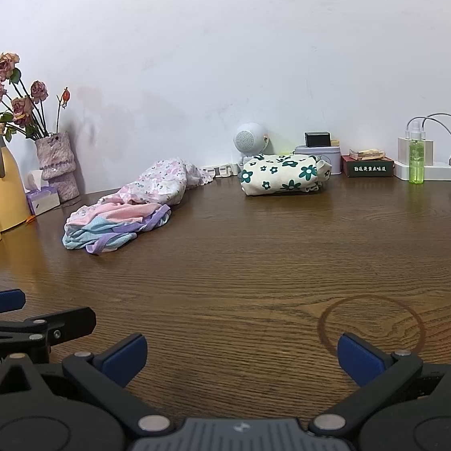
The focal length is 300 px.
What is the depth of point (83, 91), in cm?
78.2
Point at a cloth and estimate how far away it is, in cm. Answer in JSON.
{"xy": [267, 173], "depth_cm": 50.6}
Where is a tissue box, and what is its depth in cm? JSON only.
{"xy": [41, 200], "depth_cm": 78.3}
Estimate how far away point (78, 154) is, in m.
0.904
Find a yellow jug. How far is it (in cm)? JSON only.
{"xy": [3, 191], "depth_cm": 65.3}
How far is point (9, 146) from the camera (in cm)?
95.4
